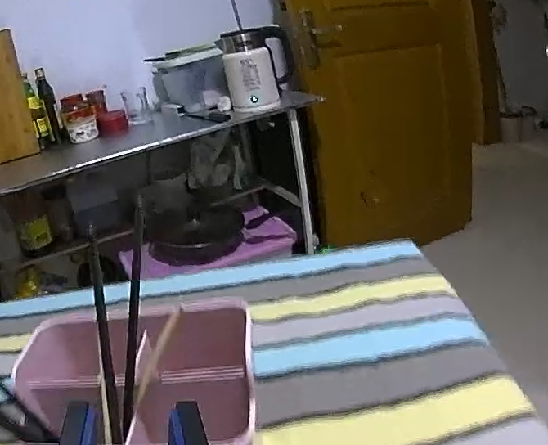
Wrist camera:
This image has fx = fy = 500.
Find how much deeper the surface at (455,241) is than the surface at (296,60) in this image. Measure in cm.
55 centimetres
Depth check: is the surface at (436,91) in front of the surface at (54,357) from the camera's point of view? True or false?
false
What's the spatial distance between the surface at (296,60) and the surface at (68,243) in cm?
97 centimetres
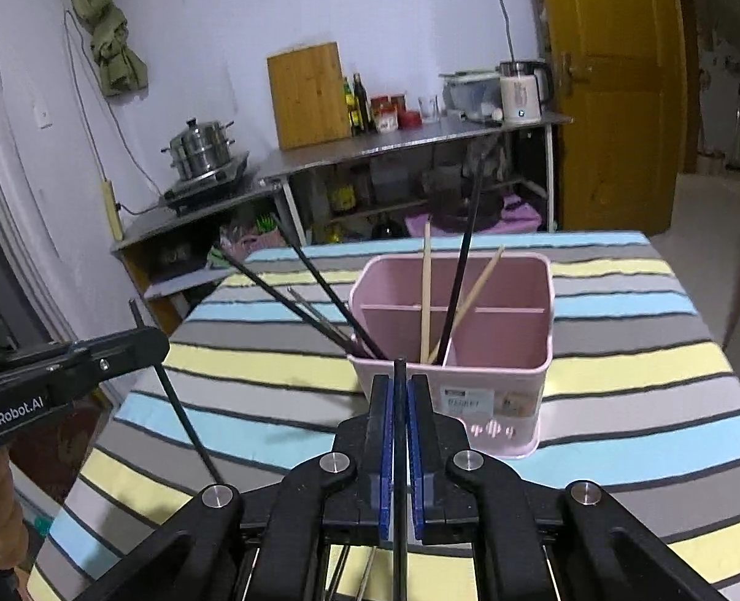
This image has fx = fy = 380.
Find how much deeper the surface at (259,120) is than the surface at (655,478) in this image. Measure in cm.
129 centimetres
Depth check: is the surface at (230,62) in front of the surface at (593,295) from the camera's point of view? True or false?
false
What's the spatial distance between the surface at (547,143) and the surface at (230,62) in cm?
138 centimetres
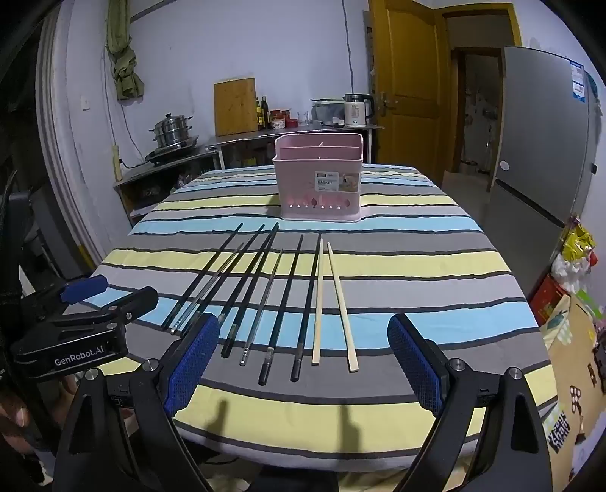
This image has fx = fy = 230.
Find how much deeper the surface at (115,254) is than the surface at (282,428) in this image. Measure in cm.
23 centimetres
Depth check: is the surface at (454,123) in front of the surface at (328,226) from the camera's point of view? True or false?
false
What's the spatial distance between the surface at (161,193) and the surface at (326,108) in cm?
132 centimetres
